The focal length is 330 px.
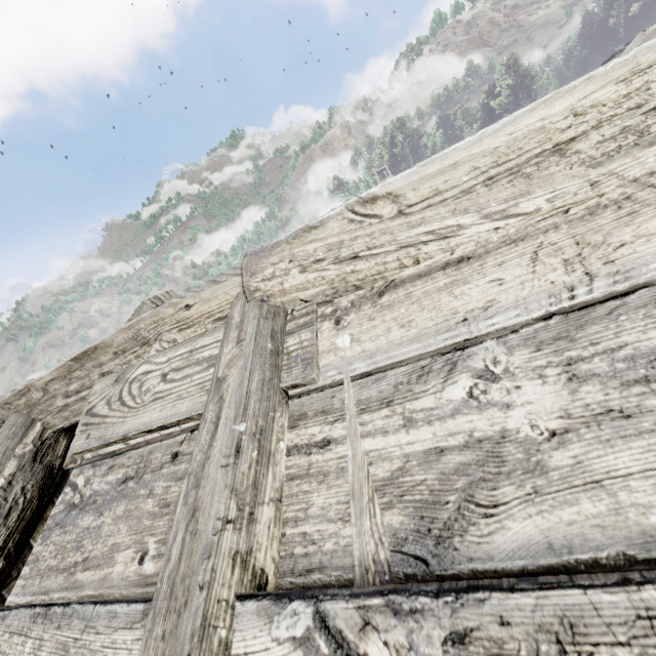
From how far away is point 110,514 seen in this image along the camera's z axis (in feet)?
4.38

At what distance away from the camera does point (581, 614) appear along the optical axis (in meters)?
0.48

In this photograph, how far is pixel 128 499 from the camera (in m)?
1.33

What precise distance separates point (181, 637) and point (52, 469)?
8.27 ft

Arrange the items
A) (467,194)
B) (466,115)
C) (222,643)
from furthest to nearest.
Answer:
(466,115) → (467,194) → (222,643)

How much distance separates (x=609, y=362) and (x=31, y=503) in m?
3.37

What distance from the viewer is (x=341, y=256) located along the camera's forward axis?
1.35 metres

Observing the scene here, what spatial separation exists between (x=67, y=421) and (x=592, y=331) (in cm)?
316

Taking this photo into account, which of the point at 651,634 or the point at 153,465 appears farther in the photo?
the point at 153,465

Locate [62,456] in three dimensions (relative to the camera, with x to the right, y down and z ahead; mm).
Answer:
(-2099, 1015, 2588)

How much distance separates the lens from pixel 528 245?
1060 millimetres

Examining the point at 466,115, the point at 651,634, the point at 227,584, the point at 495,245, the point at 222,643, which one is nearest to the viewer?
the point at 651,634

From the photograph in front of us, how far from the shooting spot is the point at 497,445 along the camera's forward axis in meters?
0.76

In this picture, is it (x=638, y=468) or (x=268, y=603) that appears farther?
(x=268, y=603)

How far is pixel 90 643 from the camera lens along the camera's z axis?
3.11 feet

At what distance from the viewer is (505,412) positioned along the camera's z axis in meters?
0.80

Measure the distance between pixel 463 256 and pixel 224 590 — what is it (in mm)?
1220

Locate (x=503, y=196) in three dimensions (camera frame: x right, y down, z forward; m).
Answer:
(0.63, -0.47, 1.18)

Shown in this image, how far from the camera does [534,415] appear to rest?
0.76 meters

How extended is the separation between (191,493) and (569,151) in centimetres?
169

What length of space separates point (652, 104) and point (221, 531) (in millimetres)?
1837

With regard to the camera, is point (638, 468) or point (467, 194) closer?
point (638, 468)

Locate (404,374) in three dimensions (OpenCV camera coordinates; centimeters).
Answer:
(23, 14, 101)
